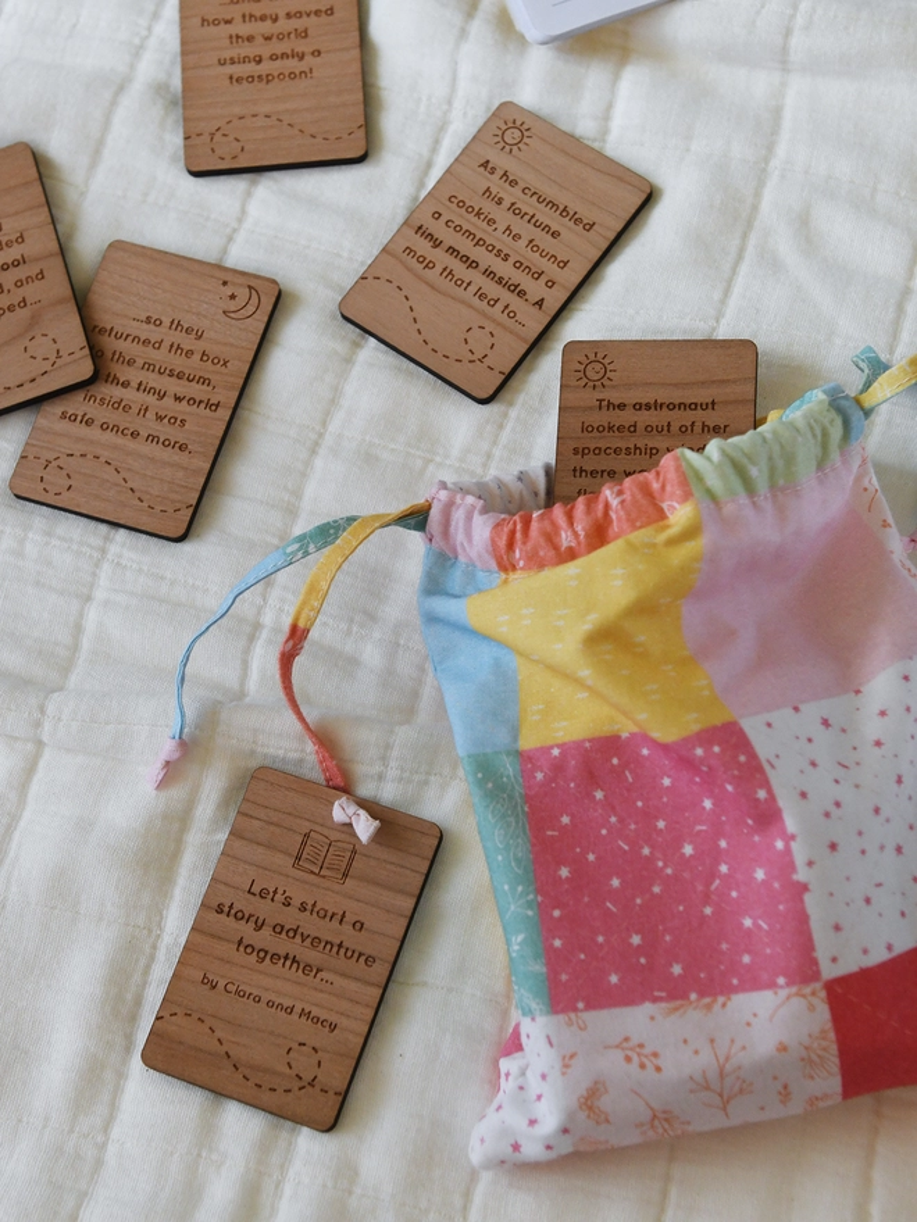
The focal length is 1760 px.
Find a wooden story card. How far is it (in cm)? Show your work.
Position in the image: (292, 951)
Opposite edges: (234, 1096), (361, 801)
Size in the image = √((361 − 234)² + (1096 − 801)²) = 321 px
True size ≈ 8.0 cm
Distance from the camera = focal length × true size / size in the image = 1760 × 8.0 / 321 = 43.9 cm
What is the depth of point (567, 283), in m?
0.504
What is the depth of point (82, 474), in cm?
49.1
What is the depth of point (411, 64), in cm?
53.5
